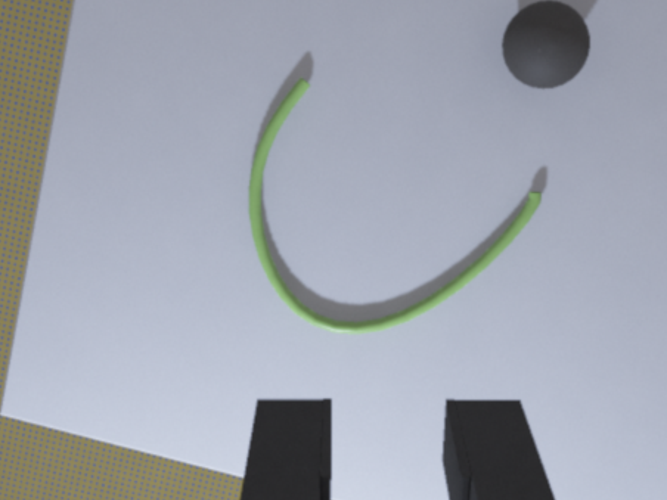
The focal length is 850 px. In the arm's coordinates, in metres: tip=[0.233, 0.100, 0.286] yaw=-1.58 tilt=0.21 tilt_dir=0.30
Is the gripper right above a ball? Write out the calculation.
Ball: pixel (546, 44)
Spot straight below the gripper: (394, 215)
Error right in the picture ~ 0.071 m
Error up in the picture ~ 0.090 m
Picture right, in the arm's axes = (cos(yaw), sin(yaw)) = (cos(-1.58), sin(-1.58)) = (-0.009, -1.000)
Picture up, in the arm's axes = (-sin(yaw), cos(yaw)) = (1.000, -0.009)
Move = error right * picture right + error up * picture up = 0.071 * (-0.009, -1.000) + 0.090 * (1.000, -0.009) = (0.089, -0.072) m
New position = tip + move = (0.233, 0.100) + (0.089, -0.072) = (0.322, 0.028) m
Length of the move = sqrt(0.089**2 + (-0.072)**2) = 0.114 m
Lined up (within 0.02 m)? 0.114 >= 0.02, so no
